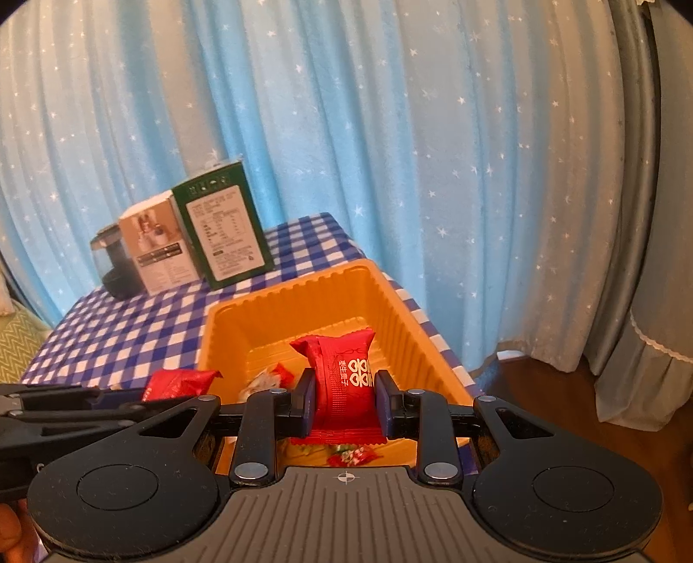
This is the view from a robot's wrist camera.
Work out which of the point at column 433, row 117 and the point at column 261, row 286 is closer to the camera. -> the point at column 261, row 286
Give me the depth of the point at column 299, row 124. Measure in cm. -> around 67.0 centimetres
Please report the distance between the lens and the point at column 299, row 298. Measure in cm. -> around 39.0 centimetres
